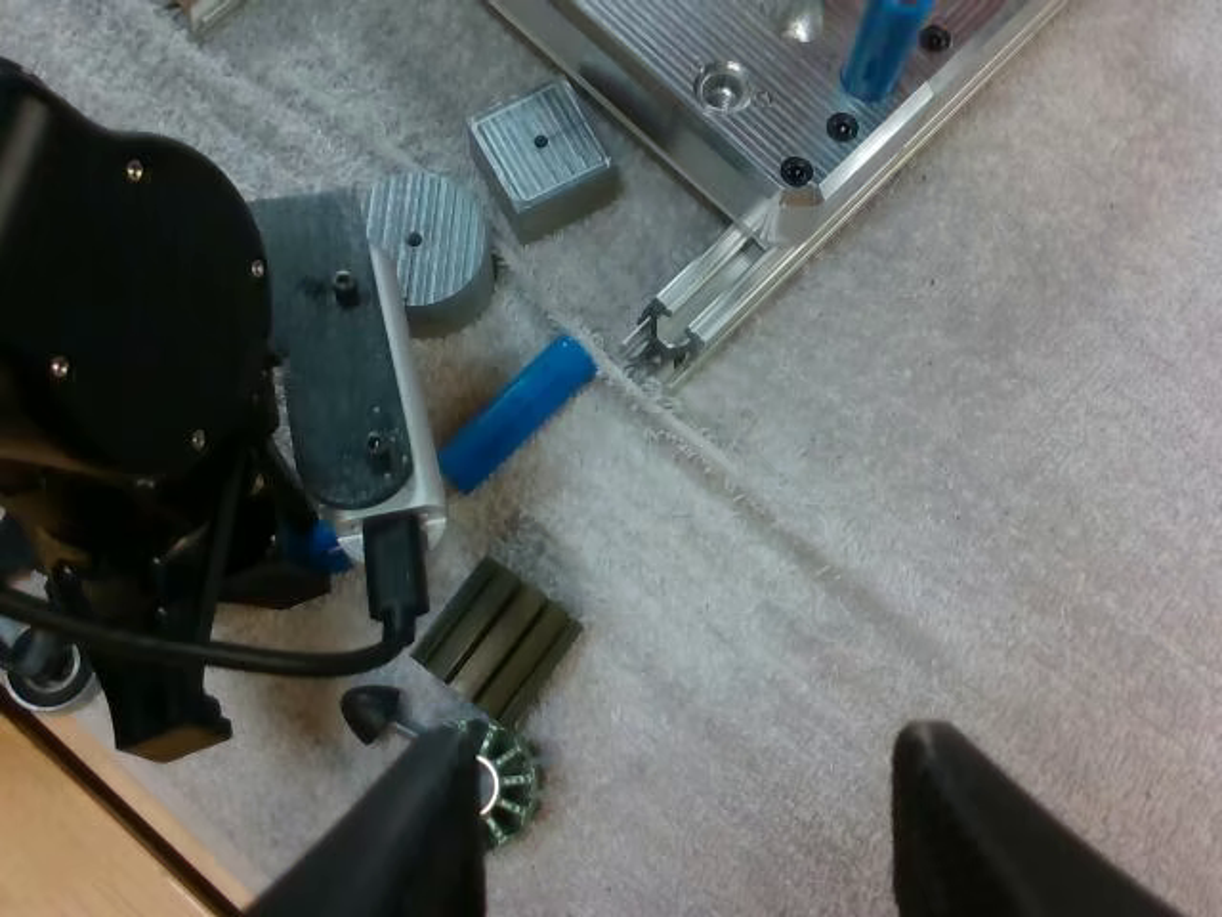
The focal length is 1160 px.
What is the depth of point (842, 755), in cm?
38.5
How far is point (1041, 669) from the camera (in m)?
0.39
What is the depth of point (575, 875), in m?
0.37
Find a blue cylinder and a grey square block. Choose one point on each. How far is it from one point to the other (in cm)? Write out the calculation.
Blue cylinder: at (562, 371), depth ≈ 39.9 cm
Grey square block: at (545, 163), depth ≈ 40.3 cm
Gap in the image plane ≈ 7.3 cm
Depth gap = 40.3 − 39.9 = 0.4 cm
Total distance = √(gap in the image plane² + depth gap²) = √(7.3² + 0.4²) = 7.3 cm
